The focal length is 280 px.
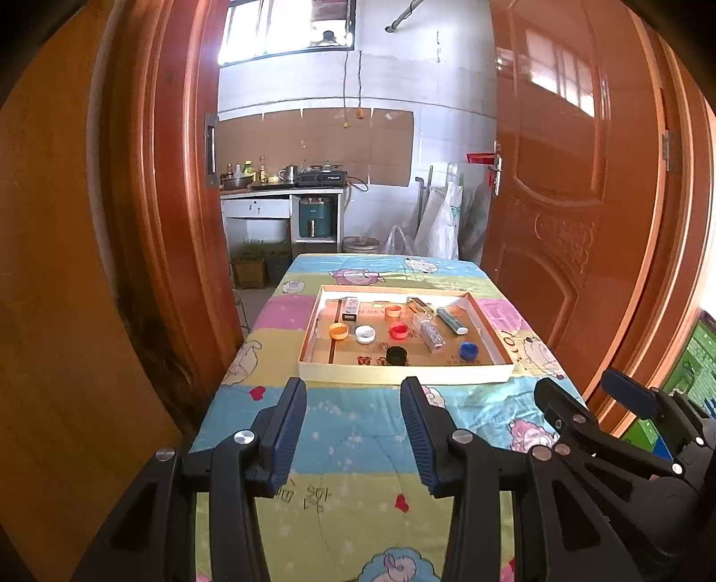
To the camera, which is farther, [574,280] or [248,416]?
[574,280]

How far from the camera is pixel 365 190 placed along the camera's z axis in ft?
6.79

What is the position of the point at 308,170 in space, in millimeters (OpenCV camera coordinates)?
(-316, -947, 1636)

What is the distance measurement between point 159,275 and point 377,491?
311 millimetres

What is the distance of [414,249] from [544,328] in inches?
41.19

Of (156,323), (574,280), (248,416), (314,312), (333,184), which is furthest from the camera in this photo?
(333,184)

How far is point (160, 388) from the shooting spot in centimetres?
23.2

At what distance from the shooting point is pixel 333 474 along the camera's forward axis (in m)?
0.24

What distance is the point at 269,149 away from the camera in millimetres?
1903

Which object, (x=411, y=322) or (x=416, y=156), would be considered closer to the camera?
(x=411, y=322)

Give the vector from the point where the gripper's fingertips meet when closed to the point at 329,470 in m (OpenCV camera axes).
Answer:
(-0.027, 0.124, 0.115)

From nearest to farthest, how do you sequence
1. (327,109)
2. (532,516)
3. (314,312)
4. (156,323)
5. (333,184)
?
(532,516) < (156,323) < (314,312) < (333,184) < (327,109)

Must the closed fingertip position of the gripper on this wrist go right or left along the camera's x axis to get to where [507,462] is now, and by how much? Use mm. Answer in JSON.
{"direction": "right", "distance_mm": 48}

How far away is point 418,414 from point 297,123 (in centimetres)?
237.2

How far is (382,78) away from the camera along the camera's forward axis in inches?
62.80

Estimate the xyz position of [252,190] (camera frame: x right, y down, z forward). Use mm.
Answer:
(-690, -822, 1620)

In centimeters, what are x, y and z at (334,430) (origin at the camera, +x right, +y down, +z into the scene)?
(-2.3, 13.2, 28.9)

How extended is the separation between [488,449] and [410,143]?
232.9 cm

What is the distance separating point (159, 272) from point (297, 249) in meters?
1.75

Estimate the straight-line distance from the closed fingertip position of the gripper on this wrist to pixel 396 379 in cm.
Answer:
22.9

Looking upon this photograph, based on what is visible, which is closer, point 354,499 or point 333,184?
point 354,499

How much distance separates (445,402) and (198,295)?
33.9 cm

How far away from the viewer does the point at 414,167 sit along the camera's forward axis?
1981mm

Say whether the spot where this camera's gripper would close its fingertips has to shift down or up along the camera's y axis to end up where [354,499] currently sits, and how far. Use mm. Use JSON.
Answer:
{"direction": "down", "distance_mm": 142}

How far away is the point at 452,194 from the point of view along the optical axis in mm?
1408

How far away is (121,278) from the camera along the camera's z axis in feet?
0.73

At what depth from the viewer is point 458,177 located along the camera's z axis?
1.99 meters
